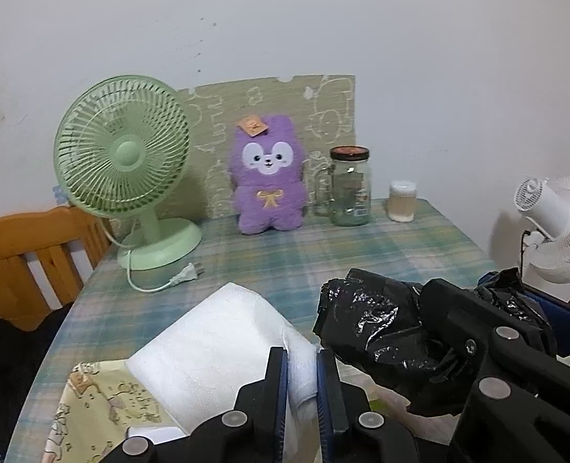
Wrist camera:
Operator: Distance from the surface at (458,340) to the surface at (308,308), in centimeters?
Robot: 31.9
Operator: I want to know how far the surface at (91,282) is from the tabletop seen at (346,254). Report lengths in centimeters.
Robot: 44.6
Operator: Which one's nearer, the surface at (472,430) or the surface at (344,170)?
Robot: surface at (472,430)
